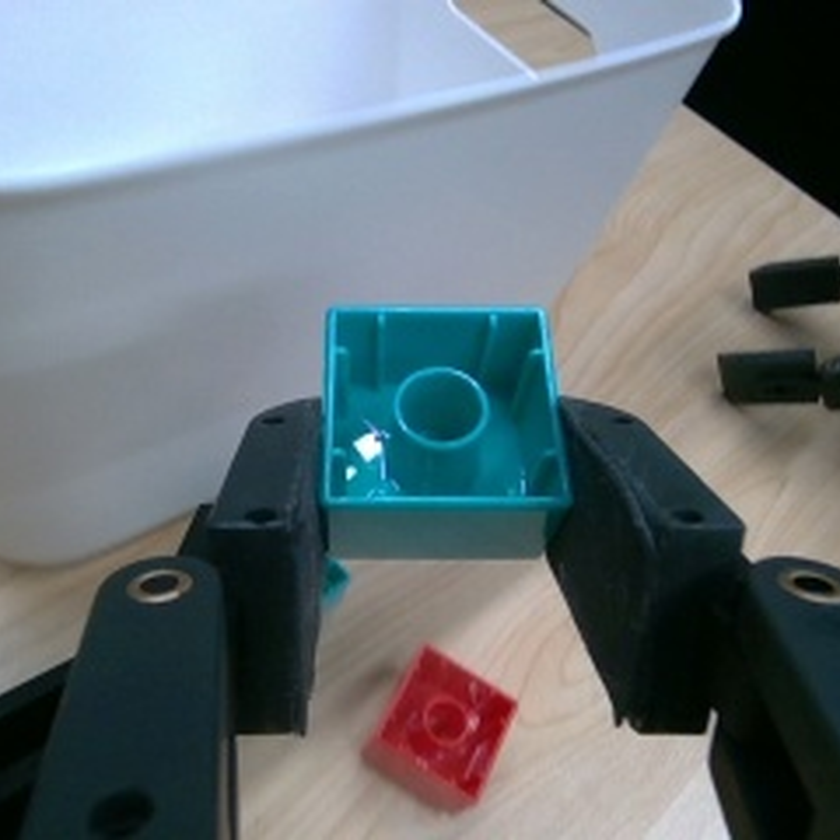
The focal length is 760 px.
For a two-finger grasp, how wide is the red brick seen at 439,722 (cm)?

Approximately 3.2 centimetres

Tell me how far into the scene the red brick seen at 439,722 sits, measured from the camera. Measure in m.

Approximately 0.211 metres

